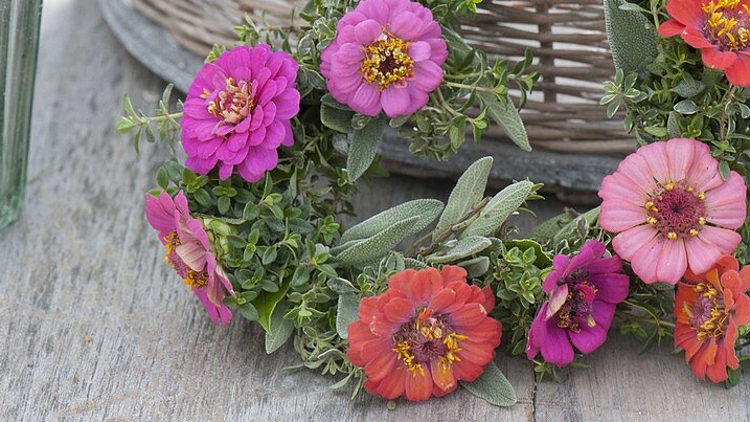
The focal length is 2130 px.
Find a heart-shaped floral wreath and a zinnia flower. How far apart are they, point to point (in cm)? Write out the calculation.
Heart-shaped floral wreath: pixel (447, 90), depth ≈ 82.6 cm
Zinnia flower: pixel (424, 333), depth ≈ 78.5 cm
Offset in the image plane ≈ 9.0 cm
Depth offset = 82.6 - 78.5 = 4.1 cm
Total distance = sqrt(offset in the image plane^2 + depth offset^2) = sqrt(9.0^2 + 4.1^2) = 9.9 cm
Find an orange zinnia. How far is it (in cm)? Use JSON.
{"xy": [731, 27], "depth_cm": 77.4}
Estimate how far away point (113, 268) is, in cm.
89.1
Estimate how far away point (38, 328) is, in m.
0.856
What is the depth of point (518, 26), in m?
0.894
